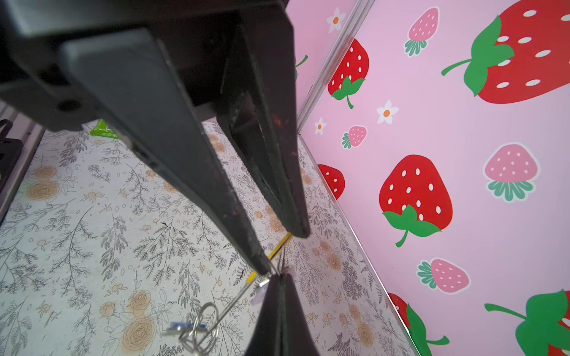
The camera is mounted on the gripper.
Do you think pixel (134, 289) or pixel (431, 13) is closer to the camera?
Pixel (134, 289)
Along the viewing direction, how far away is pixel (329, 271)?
Roughly 49.4 centimetres
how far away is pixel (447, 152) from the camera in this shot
Roughly 45.1 centimetres
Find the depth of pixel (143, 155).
Roughly 6.3 centimetres
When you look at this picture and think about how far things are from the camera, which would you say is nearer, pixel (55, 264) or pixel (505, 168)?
Pixel (55, 264)
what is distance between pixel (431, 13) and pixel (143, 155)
Roughly 68.3 centimetres
